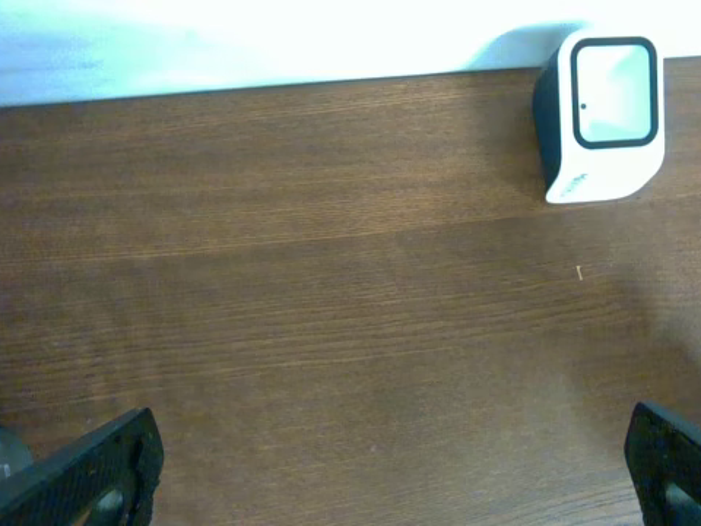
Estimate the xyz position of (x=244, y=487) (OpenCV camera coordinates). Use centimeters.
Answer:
(-7.9, 17.0, 36.7)

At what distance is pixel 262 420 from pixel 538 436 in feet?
0.730

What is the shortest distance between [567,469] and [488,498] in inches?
2.74

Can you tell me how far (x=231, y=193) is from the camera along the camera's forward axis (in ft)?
1.385

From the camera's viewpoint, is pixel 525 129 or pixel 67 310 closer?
pixel 67 310

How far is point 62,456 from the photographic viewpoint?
0.080 metres

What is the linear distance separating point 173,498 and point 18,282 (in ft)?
0.695

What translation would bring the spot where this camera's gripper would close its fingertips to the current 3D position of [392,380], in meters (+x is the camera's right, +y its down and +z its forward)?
(0.026, 0.062, 0.290)

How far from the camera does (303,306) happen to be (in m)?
0.399

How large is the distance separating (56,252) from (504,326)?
376 mm

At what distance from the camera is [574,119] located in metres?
0.358

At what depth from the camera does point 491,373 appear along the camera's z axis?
0.385 m

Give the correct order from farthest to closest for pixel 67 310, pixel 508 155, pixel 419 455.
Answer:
1. pixel 508 155
2. pixel 67 310
3. pixel 419 455

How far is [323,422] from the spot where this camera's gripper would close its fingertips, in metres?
0.299

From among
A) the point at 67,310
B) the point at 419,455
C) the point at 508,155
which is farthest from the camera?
the point at 508,155

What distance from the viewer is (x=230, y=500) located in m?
0.365

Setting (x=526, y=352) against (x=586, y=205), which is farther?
(x=586, y=205)

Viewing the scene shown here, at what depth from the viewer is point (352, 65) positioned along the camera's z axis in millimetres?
432

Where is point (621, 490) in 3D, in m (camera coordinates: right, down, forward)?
(0.221, 0.185, 0.362)

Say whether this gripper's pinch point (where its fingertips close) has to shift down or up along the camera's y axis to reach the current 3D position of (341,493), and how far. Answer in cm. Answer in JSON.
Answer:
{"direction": "down", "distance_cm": 14.3}

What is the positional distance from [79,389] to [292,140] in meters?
0.264

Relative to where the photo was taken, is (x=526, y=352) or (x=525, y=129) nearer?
(x=526, y=352)

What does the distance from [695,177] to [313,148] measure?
367 millimetres

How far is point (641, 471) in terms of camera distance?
8.1 centimetres

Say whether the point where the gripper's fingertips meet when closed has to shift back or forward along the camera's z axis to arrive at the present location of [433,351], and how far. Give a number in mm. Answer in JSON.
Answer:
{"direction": "forward", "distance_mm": 295}

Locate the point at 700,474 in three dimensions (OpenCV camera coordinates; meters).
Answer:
(0.051, 0.031, 0.064)

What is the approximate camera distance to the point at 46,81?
421 millimetres
